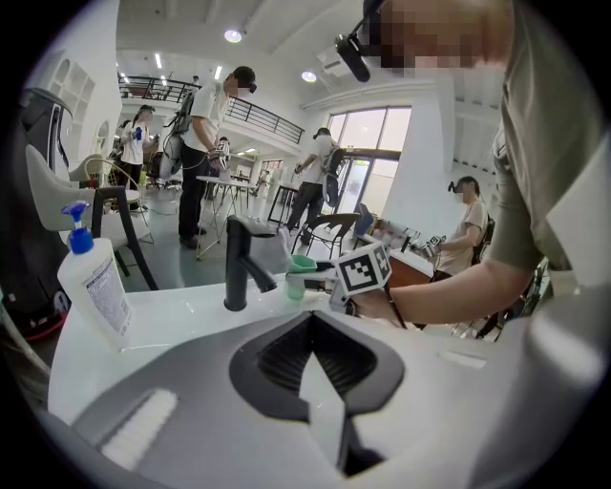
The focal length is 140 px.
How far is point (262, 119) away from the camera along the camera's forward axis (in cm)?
409.3

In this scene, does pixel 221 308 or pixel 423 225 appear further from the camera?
pixel 423 225

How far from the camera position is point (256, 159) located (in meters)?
6.439

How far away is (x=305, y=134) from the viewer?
16.677ft

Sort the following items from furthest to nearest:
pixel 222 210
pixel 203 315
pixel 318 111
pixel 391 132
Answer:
pixel 318 111 → pixel 391 132 → pixel 222 210 → pixel 203 315

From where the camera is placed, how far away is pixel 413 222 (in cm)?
282.6

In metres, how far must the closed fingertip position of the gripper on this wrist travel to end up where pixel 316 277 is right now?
0.154

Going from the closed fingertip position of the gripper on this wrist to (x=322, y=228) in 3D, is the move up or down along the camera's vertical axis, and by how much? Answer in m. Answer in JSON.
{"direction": "up", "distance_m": 0.225}

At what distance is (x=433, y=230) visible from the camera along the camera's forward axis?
2.525m

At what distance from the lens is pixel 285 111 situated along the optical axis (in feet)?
14.257

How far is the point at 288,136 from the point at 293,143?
35.6 centimetres

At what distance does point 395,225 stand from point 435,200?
1.086 meters

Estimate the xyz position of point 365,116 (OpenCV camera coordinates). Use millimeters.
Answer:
(1912, -4159, 3666)

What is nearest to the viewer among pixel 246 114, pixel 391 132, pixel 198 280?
pixel 198 280

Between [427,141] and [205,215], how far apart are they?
191.84 inches

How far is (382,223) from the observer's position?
330.6 cm

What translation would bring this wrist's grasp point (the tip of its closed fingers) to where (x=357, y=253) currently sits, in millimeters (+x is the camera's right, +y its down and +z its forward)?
(71, -37, 108)

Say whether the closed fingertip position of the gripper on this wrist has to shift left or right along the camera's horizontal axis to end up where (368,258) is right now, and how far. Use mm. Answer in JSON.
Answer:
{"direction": "right", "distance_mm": 87}

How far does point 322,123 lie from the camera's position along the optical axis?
4.490 m

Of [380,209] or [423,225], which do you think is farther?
[380,209]

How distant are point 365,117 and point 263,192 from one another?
4.673m

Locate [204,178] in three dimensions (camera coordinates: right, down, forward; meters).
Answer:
(-0.762, -0.486, 0.893)

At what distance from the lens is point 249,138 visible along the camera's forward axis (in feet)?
13.893

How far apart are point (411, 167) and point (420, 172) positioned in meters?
0.239

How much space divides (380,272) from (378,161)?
15.216ft

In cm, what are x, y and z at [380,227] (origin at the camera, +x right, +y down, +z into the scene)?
(181.0, -37.8, 333.1)

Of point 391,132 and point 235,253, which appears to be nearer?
point 235,253
